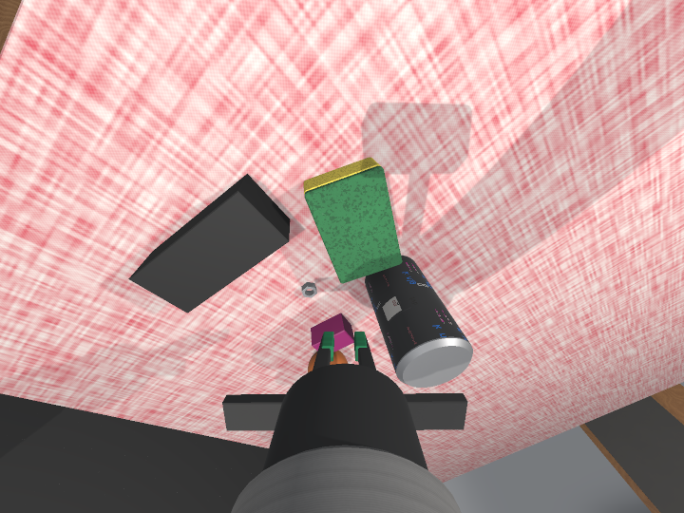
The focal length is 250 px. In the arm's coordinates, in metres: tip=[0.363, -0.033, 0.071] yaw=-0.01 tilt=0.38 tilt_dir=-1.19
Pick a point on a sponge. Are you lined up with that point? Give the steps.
Sponge: pixel (354, 218)
Where the gripper would land: (328, 258)
Gap right in the picture ≈ 0.020 m
Gap up in the picture ≈ 0.062 m
Picture right, in the arm's axes = (cos(yaw), sin(yaw)) = (cos(-0.01), sin(-0.01)) = (1.000, -0.010)
Picture up, in the arm's axes = (-sin(yaw), cos(yaw)) = (0.010, 1.000)
Move = gap right × picture right + gap up × picture up = 0.020 × (1.000, -0.010) + 0.062 × (0.010, 1.000) = (0.021, 0.062) m
Goal = tip + move = (0.363, -0.033) + (0.021, 0.062) = (0.384, 0.029) m
Distance to move = √(0.021² + 0.062²) = 0.065 m
Lined up (within 0.02 m)? 0.065 ≥ 0.02, so no
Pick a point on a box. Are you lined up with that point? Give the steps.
Box: pixel (215, 246)
Where the gripper would land: (328, 258)
Gap right in the picture ≈ -0.094 m
Gap up in the picture ≈ 0.052 m
Picture right, in the arm's axes = (cos(yaw), sin(yaw)) = (cos(-0.01), sin(-0.01)) = (1.000, -0.010)
Picture up, in the arm's axes = (-sin(yaw), cos(yaw)) = (0.010, 1.000)
Move = gap right × picture right + gap up × picture up = -0.094 × (1.000, -0.010) + 0.052 × (0.010, 1.000) = (-0.093, 0.053) m
Goal = tip + move = (0.363, -0.033) + (-0.093, 0.053) = (0.270, 0.020) m
Distance to move = √((-0.093)² + 0.053²) = 0.107 m
Lined up (within 0.02 m)? 0.107 ≥ 0.02, so no
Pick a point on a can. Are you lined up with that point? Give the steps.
Can: pixel (417, 327)
Where the gripper would land: (328, 258)
Gap right in the picture ≈ 0.060 m
Gap up in the picture ≈ -0.004 m
Picture right, in the arm's axes = (cos(yaw), sin(yaw)) = (cos(-0.01), sin(-0.01)) = (1.000, -0.010)
Picture up, in the arm's axes = (-sin(yaw), cos(yaw)) = (0.010, 1.000)
Move = gap right × picture right + gap up × picture up = 0.060 × (1.000, -0.010) + (-0.004) × (0.010, 1.000) = (0.060, -0.005) m
Goal = tip + move = (0.363, -0.033) + (0.060, -0.005) = (0.423, -0.038) m
Distance to move = √(0.060² + (-0.005)²) = 0.060 m
Lined up (within 0.02 m)? 0.060 ≥ 0.02, so no
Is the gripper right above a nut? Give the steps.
Nut: pixel (309, 293)
Where the gripper would land: (328, 258)
Gap right in the picture ≈ -0.026 m
Gap up in the picture ≈ -0.045 m
Picture right, in the arm's axes = (cos(yaw), sin(yaw)) = (cos(-0.01), sin(-0.01)) = (1.000, -0.010)
Picture up, in the arm's axes = (-sin(yaw), cos(yaw)) = (0.010, 1.000)
Move = gap right × picture right + gap up × picture up = -0.026 × (1.000, -0.010) + (-0.045) × (0.010, 1.000) = (-0.026, -0.045) m
Goal = tip + move = (0.363, -0.033) + (-0.026, -0.045) = (0.337, -0.078) m
Distance to move = √((-0.026)² + (-0.045)²) = 0.052 m
Lined up (within 0.02 m)? 0.052 ≥ 0.02, so no
